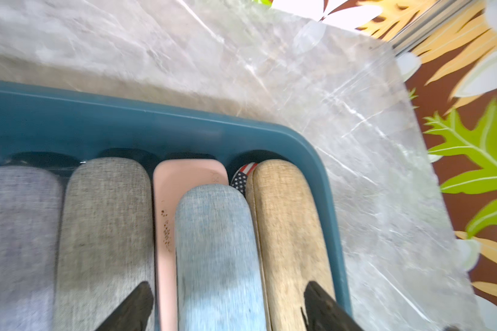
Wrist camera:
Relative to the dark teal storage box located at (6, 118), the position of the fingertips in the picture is lower.
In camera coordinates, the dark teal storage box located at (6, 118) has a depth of 0.13 m.
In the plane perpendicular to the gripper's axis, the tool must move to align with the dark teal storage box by 0.14 m left and 0.06 m up.
